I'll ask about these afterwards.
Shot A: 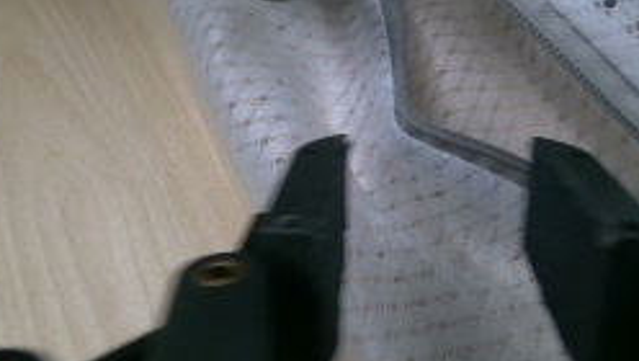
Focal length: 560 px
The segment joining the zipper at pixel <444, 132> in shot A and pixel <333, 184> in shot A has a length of 1.9 in.
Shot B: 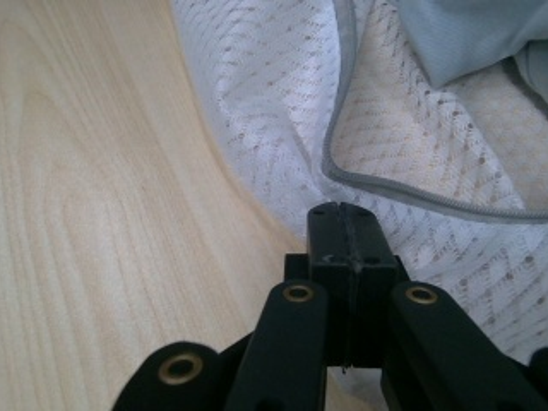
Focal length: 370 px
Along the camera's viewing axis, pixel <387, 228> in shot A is 4.7 in out.
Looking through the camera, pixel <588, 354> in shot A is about 2.5 in away.
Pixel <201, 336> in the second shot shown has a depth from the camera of 4.4 in.
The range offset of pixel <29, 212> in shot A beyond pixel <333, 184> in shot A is 2.6 in.
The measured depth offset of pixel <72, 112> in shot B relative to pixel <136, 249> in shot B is 0.9 in.
